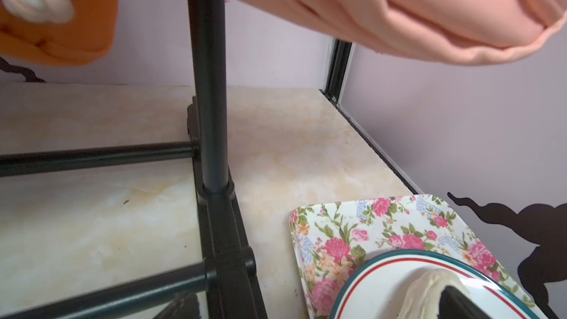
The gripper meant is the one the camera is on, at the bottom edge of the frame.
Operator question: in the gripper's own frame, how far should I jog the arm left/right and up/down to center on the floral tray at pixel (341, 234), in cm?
right: 2.3 cm, down: 9.9 cm

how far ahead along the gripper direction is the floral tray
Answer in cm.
15.0 cm

